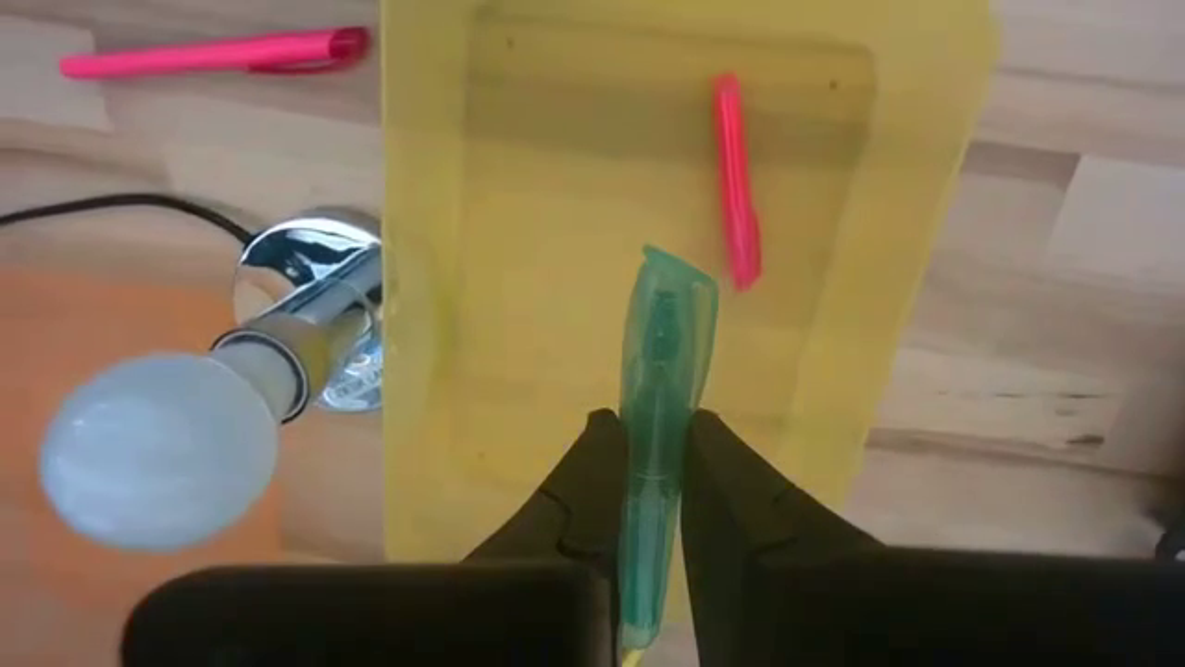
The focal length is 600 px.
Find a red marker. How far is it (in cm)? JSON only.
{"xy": [739, 184], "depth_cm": 25.3}
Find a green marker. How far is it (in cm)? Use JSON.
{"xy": [665, 427], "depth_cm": 10.4}
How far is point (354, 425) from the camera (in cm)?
32.0
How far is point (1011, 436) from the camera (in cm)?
28.9
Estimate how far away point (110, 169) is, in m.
0.28
